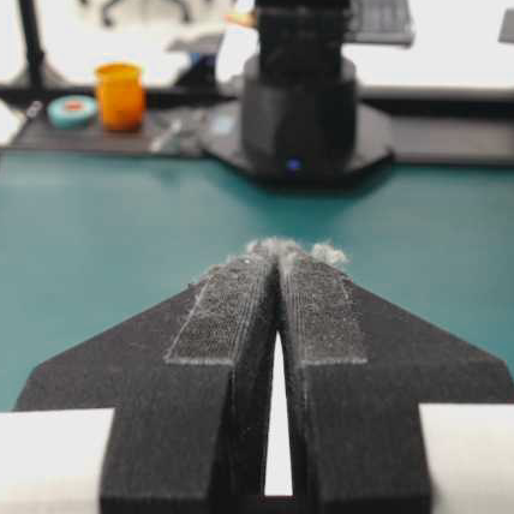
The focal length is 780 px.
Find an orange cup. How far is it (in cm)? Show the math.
Pixel: (120, 96)
Edges: (119, 62), (122, 131)
Size in pixels = √((122 - 119)² + (131 - 62)²) = 69 px
Real size ≈ 7.8 cm
Depth = focal length × real size / size in pixels = 780 × 7.8 / 69 = 88.2 cm
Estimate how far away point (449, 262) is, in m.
0.677
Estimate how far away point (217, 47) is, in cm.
109.4
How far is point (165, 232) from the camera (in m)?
0.706
